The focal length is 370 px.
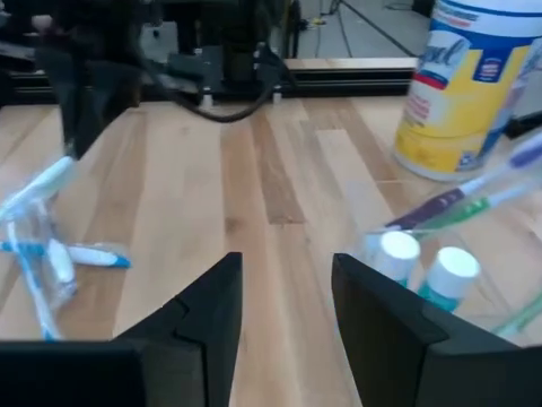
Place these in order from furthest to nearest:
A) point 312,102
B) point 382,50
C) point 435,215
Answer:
point 382,50
point 312,102
point 435,215

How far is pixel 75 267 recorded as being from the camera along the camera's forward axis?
311mm

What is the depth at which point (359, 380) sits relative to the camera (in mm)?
86

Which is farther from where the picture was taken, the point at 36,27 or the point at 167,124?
the point at 167,124

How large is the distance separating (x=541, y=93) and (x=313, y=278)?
3408 mm

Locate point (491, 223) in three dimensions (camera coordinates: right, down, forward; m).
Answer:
(0.226, 0.020, 0.386)

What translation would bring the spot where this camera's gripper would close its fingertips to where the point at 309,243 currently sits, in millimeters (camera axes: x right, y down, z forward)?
(31, 19, 239)

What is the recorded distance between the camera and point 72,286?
0.272 metres

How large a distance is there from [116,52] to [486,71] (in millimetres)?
329

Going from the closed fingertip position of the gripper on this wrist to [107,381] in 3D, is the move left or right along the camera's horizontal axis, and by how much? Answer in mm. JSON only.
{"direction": "left", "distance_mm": 21}

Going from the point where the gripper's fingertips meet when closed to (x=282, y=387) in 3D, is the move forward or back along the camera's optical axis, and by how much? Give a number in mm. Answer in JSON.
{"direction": "forward", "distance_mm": 136}

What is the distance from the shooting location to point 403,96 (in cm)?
61.8

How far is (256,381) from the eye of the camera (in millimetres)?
247

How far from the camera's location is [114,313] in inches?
10.98

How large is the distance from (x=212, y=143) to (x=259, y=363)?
0.986 ft

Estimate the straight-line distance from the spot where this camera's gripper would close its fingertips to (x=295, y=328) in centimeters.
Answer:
18.7

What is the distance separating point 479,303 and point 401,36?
4165 millimetres

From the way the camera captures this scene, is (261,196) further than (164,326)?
Yes

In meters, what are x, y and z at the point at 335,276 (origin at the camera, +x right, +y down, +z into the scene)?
(0.018, 0.020, 0.102)

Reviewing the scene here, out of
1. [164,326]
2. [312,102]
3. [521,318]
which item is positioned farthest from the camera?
[312,102]

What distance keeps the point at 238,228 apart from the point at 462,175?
0.265 metres

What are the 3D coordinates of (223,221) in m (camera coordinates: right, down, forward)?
(-0.048, 0.018, 0.367)

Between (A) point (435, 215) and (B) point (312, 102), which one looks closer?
(A) point (435, 215)

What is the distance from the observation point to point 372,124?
536mm

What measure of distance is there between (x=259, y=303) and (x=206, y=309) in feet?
0.768

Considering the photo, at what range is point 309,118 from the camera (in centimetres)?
54.3

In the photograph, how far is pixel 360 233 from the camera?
363 mm
